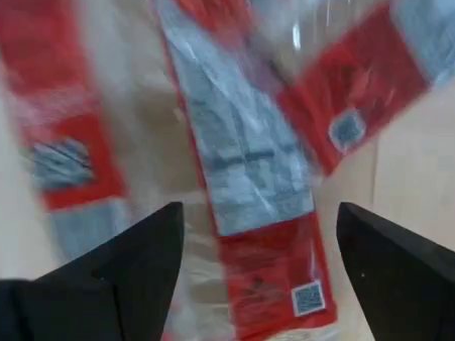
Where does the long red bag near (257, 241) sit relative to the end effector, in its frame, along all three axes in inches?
0.0 inches left / 0.5 inches down / 0.2 inches forward.

